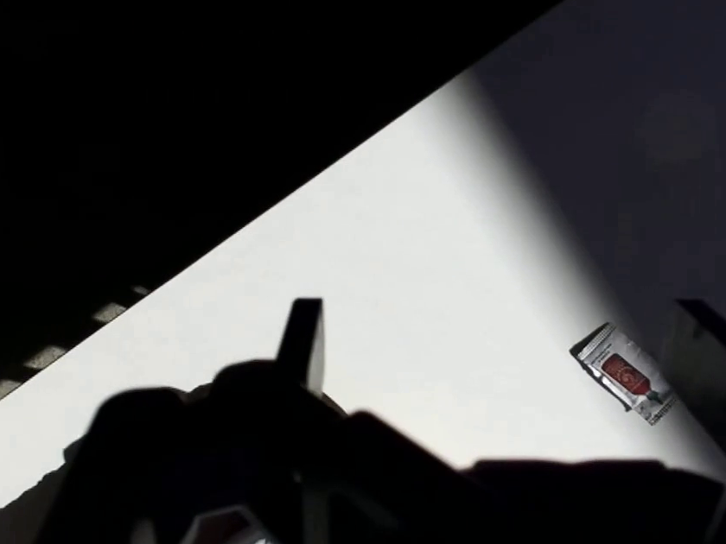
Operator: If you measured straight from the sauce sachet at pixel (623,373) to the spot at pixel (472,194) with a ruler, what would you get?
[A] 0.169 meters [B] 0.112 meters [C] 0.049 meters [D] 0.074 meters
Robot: [A]
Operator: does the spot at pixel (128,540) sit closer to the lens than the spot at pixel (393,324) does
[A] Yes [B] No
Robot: [A]
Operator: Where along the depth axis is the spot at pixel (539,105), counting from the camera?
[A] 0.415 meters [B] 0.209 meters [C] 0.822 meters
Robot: [A]
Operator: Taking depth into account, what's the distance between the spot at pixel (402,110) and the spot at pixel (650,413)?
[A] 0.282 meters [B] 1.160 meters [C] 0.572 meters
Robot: [A]
